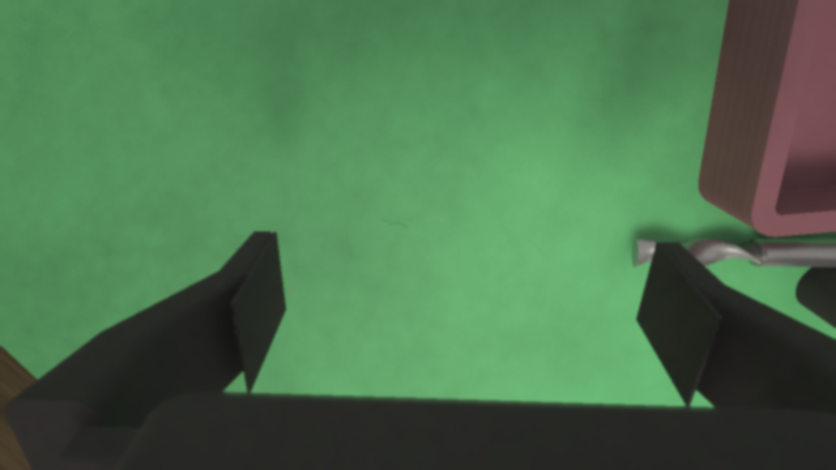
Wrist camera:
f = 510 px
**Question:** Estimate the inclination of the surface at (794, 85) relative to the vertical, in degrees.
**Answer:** 90

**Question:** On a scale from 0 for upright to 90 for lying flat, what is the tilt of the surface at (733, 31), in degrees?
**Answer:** 0

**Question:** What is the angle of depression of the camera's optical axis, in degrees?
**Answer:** 66

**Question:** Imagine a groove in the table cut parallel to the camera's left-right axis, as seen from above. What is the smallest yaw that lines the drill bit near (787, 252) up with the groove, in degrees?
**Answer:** 2

